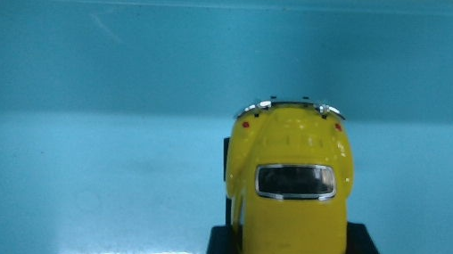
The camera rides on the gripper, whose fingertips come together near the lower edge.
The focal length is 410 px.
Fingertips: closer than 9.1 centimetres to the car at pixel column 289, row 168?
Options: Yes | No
Yes
